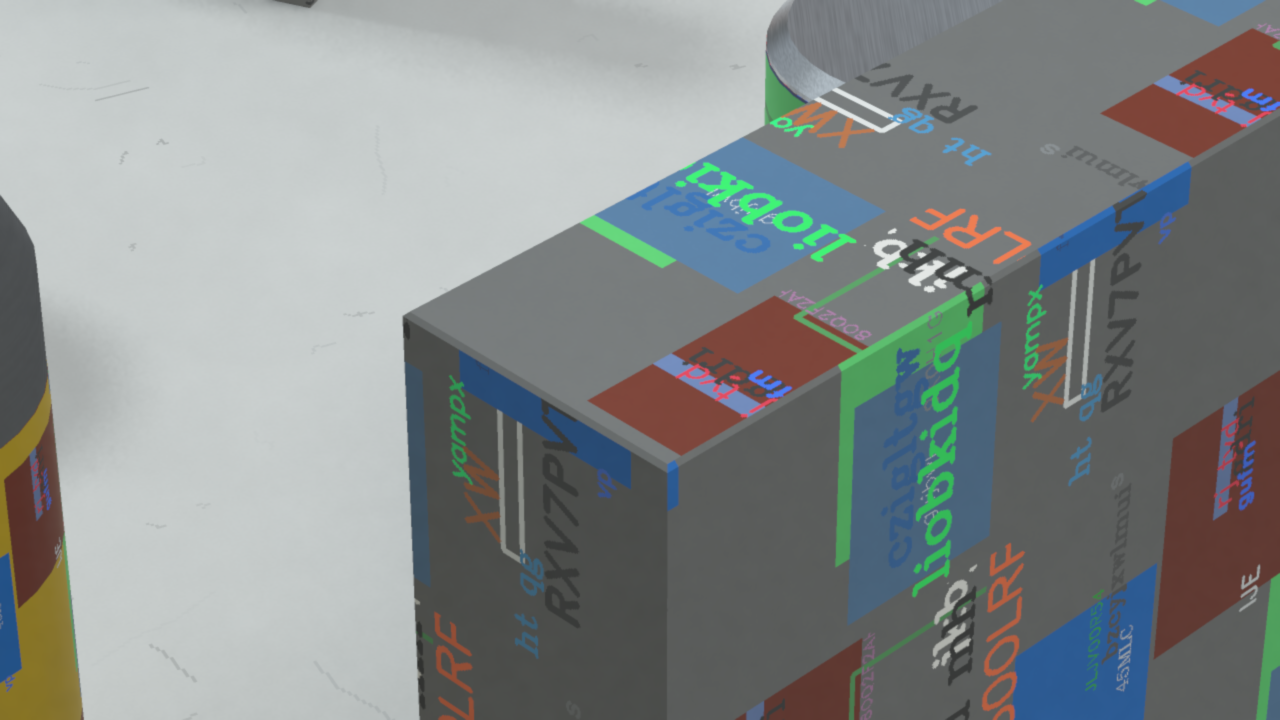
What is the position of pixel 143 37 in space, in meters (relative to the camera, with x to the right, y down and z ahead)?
(-0.125, -0.081, 1.028)

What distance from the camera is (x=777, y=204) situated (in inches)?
25.72

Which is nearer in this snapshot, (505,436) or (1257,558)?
(505,436)

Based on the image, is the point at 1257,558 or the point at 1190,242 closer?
the point at 1190,242

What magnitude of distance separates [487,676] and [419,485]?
34mm

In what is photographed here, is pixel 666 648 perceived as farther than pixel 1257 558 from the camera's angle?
No

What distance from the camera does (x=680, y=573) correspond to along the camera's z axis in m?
0.61

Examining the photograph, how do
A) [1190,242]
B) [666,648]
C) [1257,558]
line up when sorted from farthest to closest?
[1257,558] > [1190,242] > [666,648]

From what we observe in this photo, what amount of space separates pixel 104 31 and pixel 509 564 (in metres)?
0.43

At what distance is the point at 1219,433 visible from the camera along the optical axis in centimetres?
70.6

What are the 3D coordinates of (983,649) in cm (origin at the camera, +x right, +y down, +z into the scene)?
(5.7, 4.8, 67.9)

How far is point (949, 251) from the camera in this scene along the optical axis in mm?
642

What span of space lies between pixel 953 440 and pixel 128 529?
10.41 inches

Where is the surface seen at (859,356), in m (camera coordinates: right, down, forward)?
(0.033, -0.001, 0.618)

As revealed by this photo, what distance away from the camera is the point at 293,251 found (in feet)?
3.10

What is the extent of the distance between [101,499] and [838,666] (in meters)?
0.26

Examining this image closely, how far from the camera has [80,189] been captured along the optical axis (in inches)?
38.15

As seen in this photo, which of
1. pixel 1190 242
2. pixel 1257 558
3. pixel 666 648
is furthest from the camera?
pixel 1257 558

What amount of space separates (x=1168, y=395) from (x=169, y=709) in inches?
8.95

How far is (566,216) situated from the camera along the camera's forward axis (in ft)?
3.15

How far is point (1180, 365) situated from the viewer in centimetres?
68.7

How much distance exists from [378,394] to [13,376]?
0.797 ft

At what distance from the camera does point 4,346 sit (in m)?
0.66
